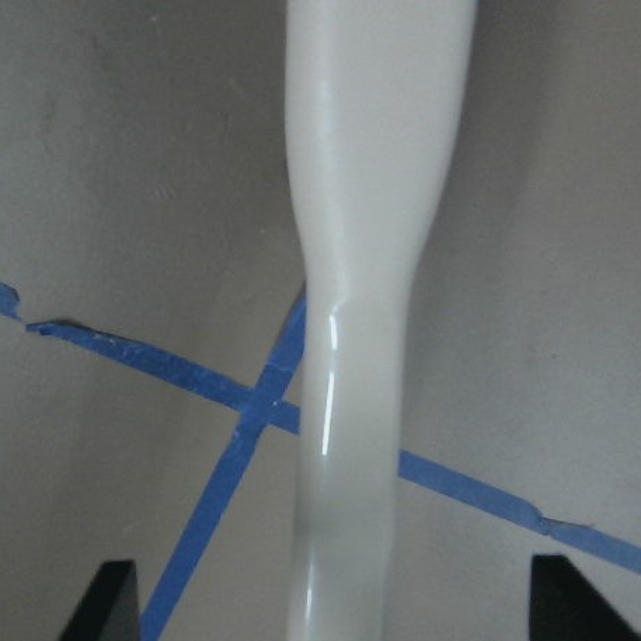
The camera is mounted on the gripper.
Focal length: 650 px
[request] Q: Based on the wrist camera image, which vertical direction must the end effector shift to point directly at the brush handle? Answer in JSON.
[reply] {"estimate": "up"}
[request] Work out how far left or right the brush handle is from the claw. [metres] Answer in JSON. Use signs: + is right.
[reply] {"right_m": 0.007}
